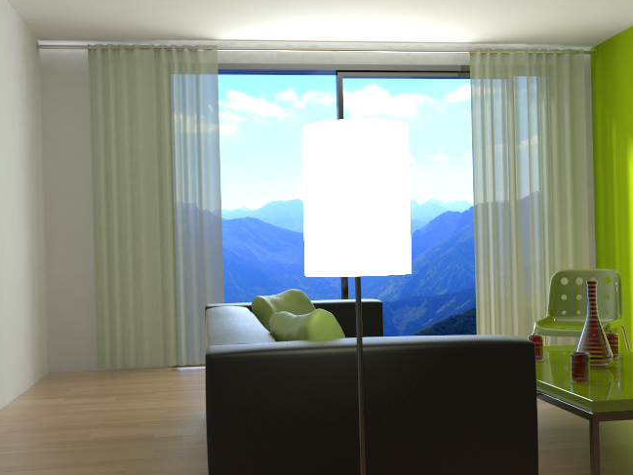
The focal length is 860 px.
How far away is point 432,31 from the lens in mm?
6882

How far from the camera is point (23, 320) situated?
6.06 m

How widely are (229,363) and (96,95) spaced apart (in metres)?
4.89

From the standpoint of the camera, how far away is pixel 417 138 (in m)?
13.5

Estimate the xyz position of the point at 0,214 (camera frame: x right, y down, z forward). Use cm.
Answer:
(-197, -15, 546)

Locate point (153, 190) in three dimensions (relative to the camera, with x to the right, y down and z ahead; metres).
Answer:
(-1.30, -0.37, 6.94)

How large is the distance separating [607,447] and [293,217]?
32.3 ft

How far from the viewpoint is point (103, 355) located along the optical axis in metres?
6.88

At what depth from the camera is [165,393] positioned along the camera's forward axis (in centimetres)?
573

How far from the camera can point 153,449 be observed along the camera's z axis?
13.4 feet

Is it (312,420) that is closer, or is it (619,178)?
(312,420)

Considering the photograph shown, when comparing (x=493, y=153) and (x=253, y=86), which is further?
(x=253, y=86)

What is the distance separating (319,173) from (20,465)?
7.86 ft

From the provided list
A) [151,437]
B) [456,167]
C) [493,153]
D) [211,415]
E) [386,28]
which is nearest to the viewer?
[211,415]

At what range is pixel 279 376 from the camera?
253 cm

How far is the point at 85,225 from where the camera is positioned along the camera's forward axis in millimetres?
7004

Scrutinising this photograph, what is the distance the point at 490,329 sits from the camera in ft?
24.0

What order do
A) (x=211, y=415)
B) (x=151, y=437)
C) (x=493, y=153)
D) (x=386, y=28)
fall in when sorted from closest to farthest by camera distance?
(x=211, y=415) → (x=151, y=437) → (x=386, y=28) → (x=493, y=153)

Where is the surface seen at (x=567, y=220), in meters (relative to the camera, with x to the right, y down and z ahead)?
(2.16, -0.14, 7.40)

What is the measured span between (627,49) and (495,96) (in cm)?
111

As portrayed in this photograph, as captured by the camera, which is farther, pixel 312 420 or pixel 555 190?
pixel 555 190

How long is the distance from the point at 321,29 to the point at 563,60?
219 cm

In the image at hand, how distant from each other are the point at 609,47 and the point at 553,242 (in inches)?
66.9
